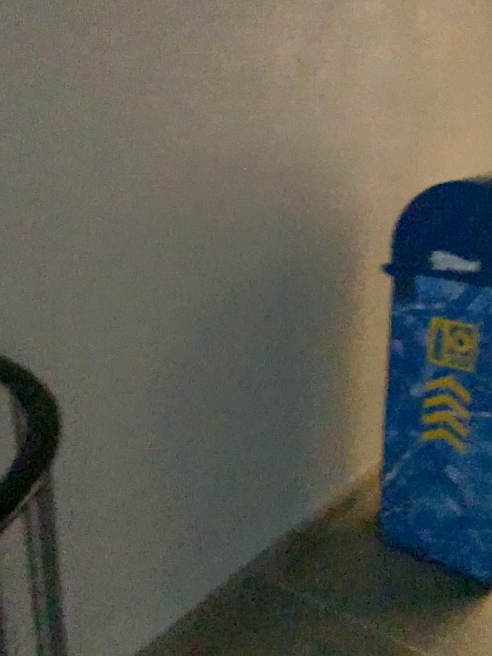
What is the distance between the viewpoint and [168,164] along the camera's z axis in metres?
1.54

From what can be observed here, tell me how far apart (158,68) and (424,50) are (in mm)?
1129

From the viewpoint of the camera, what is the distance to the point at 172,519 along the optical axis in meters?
1.79

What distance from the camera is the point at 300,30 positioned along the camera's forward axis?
1797 mm

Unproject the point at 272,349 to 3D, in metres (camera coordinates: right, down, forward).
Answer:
(0.07, 0.06, 1.98)

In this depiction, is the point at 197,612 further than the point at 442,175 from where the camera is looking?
No

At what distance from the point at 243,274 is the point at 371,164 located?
621mm

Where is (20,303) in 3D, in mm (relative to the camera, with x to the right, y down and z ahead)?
(-392, -43, 1317)

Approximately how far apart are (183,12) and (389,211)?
1.06 metres

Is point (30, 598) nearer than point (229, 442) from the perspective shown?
Yes

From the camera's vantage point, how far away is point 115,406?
1566mm

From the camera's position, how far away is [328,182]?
2.03 metres

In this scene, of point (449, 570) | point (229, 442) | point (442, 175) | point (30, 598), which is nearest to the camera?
point (30, 598)

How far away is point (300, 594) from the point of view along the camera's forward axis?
2.08 metres

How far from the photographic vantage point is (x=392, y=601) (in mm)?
2062

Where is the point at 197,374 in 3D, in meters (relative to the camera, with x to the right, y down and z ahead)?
(-0.11, 0.11, 1.76)

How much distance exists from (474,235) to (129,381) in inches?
36.5

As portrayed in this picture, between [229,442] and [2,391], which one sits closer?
[2,391]

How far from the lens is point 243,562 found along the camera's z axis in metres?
2.08

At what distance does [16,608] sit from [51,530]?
0.47m

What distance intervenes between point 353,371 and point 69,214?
1.24 meters

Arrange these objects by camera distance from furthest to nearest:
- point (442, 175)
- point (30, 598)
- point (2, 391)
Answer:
point (442, 175) > point (30, 598) > point (2, 391)

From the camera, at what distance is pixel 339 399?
233 cm
